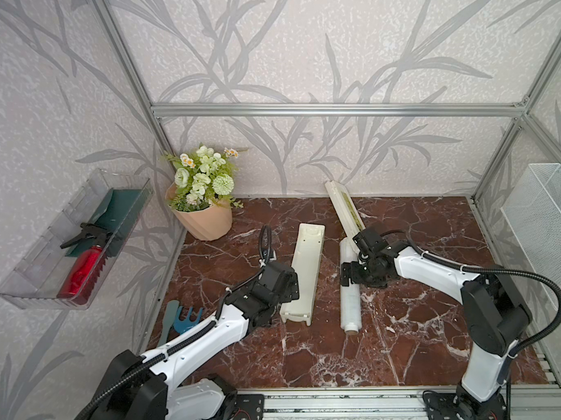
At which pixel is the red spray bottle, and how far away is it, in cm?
(87, 264), 61.2 cm
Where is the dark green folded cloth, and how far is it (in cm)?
(102, 231), 67.4 cm
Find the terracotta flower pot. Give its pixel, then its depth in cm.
(210, 223), 98.0 cm
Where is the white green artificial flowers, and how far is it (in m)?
(205, 178), 0.885 m
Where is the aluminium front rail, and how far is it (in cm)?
(549, 410), 77.0 cm
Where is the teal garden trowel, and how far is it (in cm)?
(173, 307), 91.6 cm
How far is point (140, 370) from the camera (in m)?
0.42
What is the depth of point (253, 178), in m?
1.21
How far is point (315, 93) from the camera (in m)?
0.94
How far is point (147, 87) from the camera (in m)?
0.91
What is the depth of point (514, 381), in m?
0.80
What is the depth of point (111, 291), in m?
0.82
